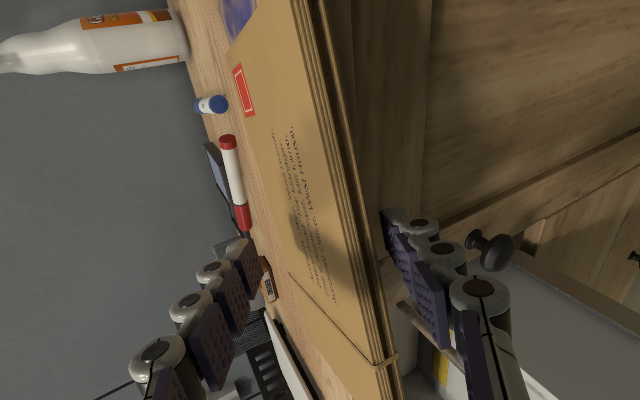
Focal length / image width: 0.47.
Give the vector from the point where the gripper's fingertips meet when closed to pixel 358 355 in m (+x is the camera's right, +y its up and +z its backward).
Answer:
(0.020, -0.052, -0.011)

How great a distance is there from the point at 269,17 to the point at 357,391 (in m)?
0.197

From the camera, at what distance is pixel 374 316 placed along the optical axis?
0.137 m

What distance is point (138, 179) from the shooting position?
0.511 m

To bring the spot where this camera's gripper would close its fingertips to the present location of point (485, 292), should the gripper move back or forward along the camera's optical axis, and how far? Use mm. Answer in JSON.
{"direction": "back", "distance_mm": 65}

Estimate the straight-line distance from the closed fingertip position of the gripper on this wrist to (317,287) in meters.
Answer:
0.044

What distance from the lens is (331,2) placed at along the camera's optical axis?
122 millimetres

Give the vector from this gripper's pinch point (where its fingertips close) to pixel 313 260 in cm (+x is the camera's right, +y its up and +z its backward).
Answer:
(-0.4, -0.6, -2.6)

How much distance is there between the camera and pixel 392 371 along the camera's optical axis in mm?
153

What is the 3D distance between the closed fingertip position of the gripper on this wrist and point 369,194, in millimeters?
61

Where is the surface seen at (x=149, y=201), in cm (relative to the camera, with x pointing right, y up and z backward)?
(-29.2, -0.3, -53.3)

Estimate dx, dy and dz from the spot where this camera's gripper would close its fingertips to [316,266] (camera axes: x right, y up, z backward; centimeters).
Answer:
(-0.2, -0.9, -2.4)

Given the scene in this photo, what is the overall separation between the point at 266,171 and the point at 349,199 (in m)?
0.093

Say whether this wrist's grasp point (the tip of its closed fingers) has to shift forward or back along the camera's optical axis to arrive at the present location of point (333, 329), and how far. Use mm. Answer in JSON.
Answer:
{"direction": "forward", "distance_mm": 37}

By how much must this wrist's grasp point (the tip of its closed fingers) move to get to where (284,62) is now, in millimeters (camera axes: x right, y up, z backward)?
(-13, 80, 28)

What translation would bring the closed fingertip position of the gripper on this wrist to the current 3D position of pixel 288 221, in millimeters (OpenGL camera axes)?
(-19, 14, -45)

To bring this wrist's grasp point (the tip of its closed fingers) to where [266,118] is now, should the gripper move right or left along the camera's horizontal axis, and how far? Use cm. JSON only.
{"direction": "left", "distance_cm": 2.8}

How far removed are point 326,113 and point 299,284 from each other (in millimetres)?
147

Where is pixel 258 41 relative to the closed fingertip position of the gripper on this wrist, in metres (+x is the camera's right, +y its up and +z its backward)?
(-0.027, 0.096, 0.012)

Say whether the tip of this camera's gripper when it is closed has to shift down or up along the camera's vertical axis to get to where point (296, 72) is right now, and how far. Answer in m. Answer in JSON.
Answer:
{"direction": "up", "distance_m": 0.074}
